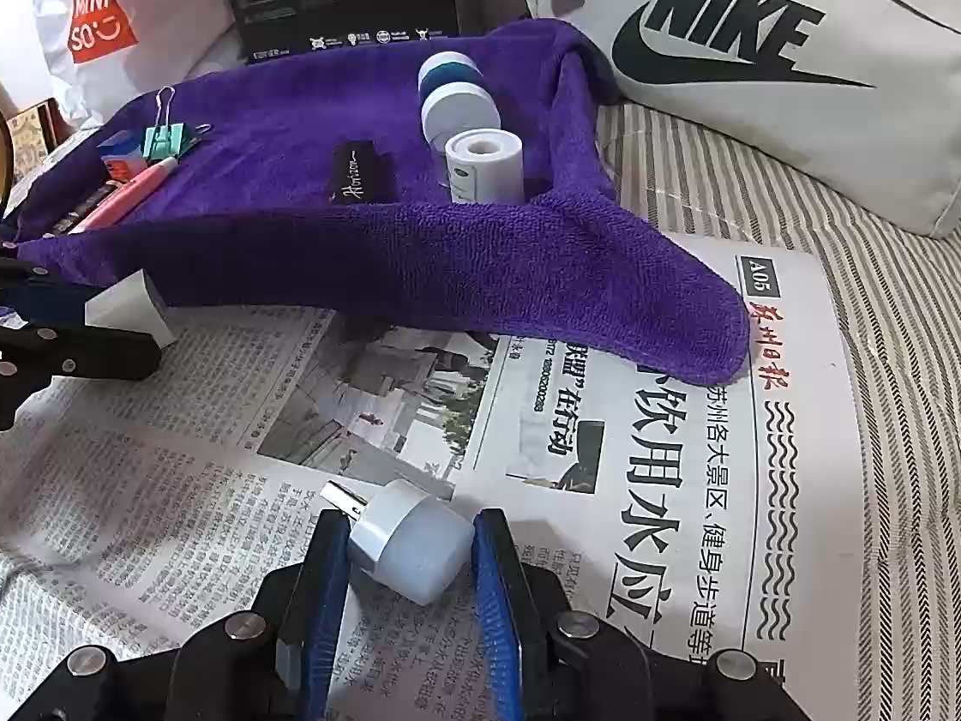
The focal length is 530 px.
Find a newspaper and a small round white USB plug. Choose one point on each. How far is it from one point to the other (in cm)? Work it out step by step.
Newspaper: at (659, 495), depth ~ 12.3 cm
Small round white USB plug: at (415, 555), depth ~ 10.5 cm
Gap across the image ~ 6.3 cm
Depth gap = 12.3 - 10.5 = 1.8 cm
Total distance = sqrt(gap across the image**2 + depth gap**2) = sqrt(6.3**2 + 1.8**2) = 6.6 cm
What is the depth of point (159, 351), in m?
0.183
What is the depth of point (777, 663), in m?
0.089
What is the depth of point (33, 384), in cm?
13.1
